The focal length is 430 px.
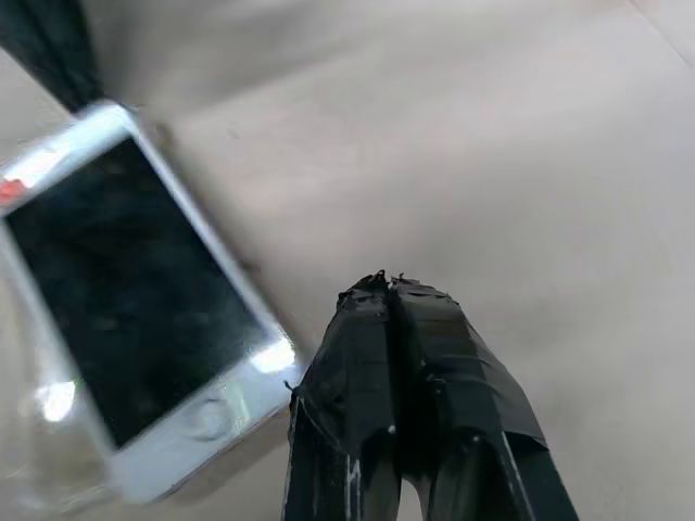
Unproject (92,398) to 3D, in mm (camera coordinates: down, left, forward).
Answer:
(38, 68, 116)

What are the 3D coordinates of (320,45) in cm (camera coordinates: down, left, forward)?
(-9.0, 0.9, 17.8)

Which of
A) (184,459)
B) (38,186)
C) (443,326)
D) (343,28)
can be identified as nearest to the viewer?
(443,326)

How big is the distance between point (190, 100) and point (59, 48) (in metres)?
0.045

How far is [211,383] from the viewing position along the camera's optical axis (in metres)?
0.116

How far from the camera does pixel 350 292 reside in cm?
8.6

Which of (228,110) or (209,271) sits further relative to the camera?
(228,110)

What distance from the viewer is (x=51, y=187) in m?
0.141

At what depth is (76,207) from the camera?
0.452 ft

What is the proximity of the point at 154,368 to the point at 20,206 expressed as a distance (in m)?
0.075

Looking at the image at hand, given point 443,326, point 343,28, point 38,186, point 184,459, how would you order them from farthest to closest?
point 343,28
point 38,186
point 184,459
point 443,326

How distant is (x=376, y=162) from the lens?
16.0 centimetres

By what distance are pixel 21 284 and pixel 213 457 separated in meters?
0.079

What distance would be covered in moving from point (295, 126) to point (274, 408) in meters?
0.105

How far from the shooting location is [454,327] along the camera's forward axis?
7.1 centimetres

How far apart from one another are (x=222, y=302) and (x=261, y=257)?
0.026 metres

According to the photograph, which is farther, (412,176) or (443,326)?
(412,176)

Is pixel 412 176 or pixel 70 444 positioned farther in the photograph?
pixel 412 176

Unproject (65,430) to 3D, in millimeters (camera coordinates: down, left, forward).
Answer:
(50, 82, 125)

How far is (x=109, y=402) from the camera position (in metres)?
0.115

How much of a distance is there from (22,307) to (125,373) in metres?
0.052

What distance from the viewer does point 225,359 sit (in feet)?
0.388

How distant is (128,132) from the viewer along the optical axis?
0.146 m
